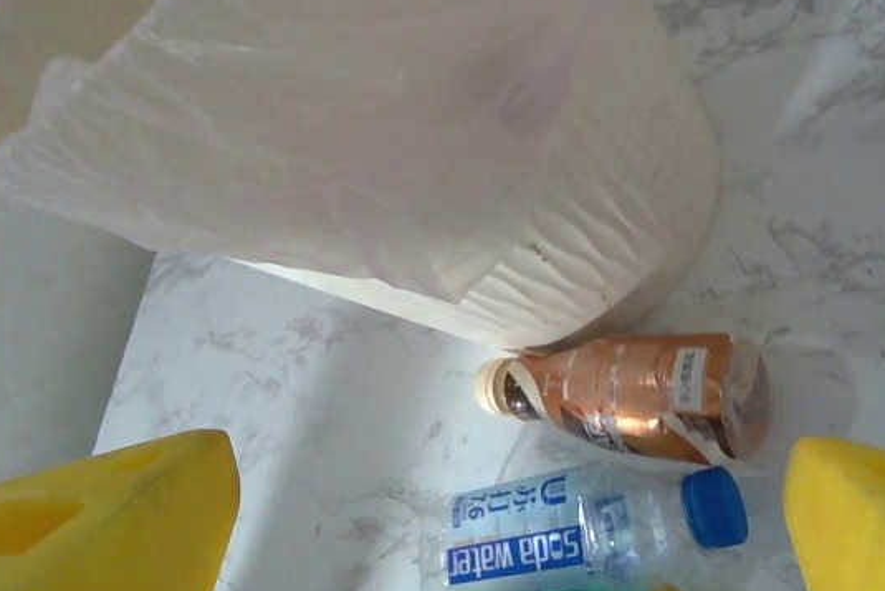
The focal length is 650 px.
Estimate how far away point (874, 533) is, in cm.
7.3
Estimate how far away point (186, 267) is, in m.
0.717
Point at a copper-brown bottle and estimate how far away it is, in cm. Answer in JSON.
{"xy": [682, 394], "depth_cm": 28.4}
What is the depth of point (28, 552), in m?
0.061
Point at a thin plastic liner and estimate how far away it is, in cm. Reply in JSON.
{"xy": [282, 38], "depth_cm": 15.1}
